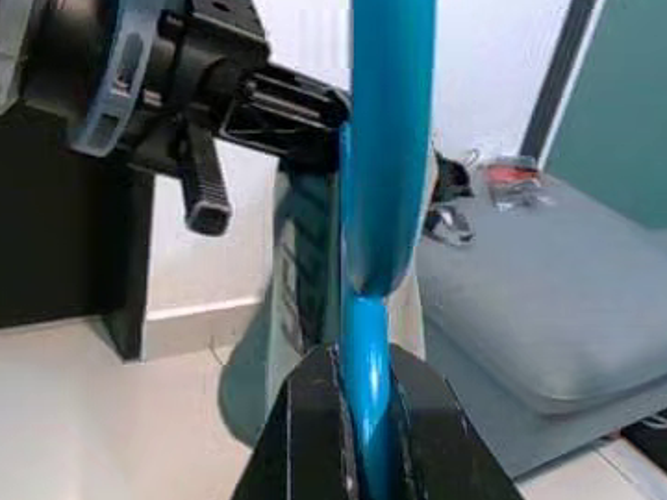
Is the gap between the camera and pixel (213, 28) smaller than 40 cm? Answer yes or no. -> yes
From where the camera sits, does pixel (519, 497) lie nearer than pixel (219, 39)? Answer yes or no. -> yes
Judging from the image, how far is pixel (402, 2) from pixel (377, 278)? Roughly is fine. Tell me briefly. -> Estimated: 3 cm.
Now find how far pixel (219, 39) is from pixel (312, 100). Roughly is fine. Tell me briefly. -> My estimate is 4 cm.
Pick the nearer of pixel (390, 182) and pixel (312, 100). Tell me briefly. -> That would be pixel (390, 182).
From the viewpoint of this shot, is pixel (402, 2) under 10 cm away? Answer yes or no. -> yes
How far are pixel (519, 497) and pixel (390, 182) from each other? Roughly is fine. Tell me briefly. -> Roughly 3 cm.
